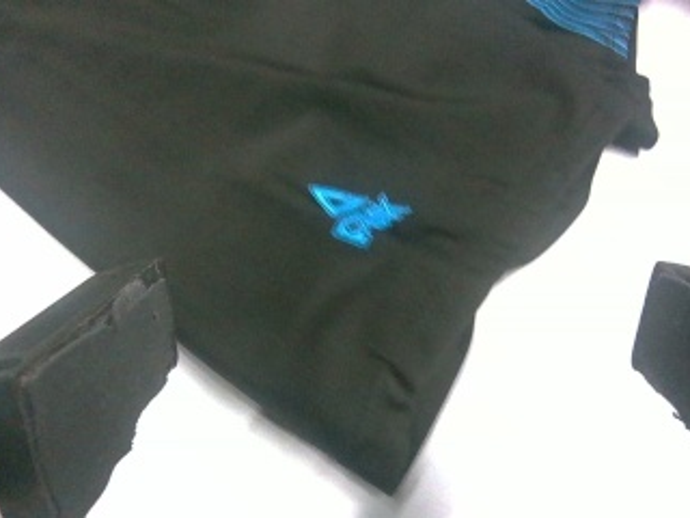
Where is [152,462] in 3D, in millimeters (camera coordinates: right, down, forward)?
(-48, 50, 116)

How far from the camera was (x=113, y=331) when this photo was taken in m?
0.07

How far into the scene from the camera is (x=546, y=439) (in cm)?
13.5

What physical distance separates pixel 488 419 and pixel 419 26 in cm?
18.9

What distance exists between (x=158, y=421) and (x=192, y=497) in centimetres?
2.1

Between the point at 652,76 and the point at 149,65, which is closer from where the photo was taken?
the point at 149,65

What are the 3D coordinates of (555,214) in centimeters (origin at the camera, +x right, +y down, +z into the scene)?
(8.3, -1.7, 18.1)

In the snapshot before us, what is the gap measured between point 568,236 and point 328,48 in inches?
5.13

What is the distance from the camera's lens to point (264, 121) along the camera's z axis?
0.591 feet

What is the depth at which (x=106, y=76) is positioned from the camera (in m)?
0.18

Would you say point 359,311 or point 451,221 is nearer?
point 359,311

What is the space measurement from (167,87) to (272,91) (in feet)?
0.13

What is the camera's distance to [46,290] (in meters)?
0.14

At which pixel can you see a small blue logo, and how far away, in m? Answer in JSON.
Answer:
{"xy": [361, 214], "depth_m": 0.159}

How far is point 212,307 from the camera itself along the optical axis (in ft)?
0.44

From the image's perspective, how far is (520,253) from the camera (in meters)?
0.17

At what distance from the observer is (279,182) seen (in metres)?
0.16
